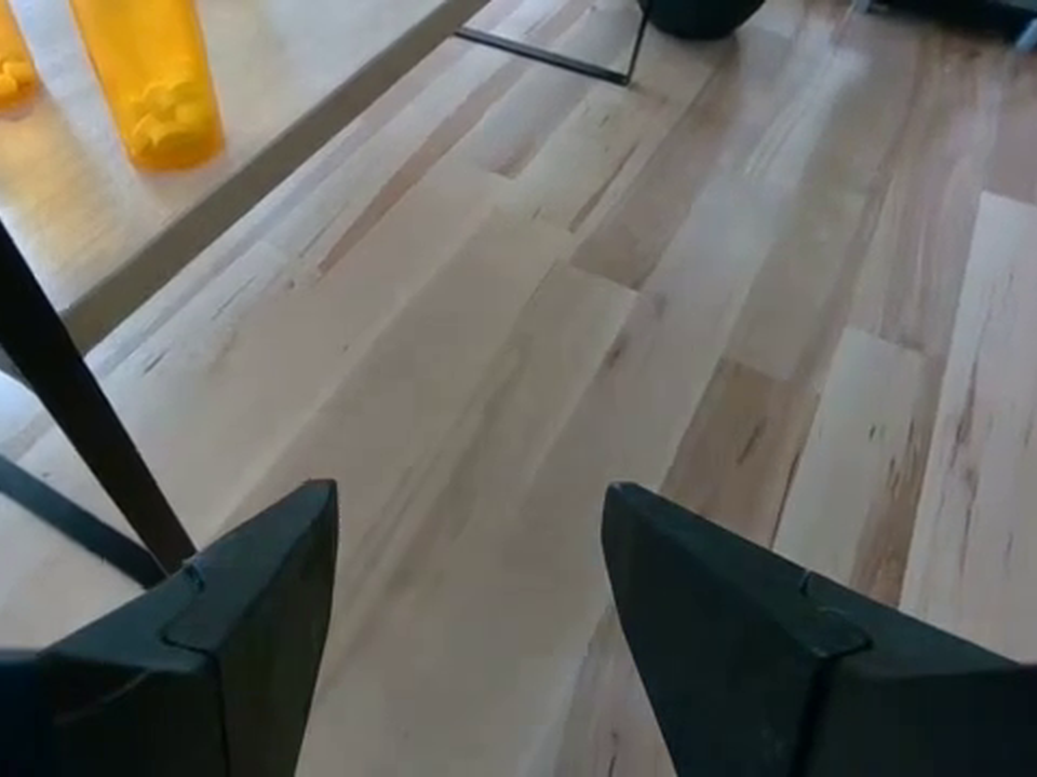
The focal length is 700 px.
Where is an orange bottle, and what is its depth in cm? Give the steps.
Pixel: (143, 100)
Edges: (105, 91), (206, 61)
Size in the image = sqrt((206 - 105)**2 + (91 - 61)**2) = 105 px
Real size ~ 2.2 cm
Depth = focal length * real size / size in the image = 700 * 2.2 / 105 = 14.7 cm
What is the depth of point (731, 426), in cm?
29.2
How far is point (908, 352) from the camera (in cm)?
31.6
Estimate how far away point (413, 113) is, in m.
0.43
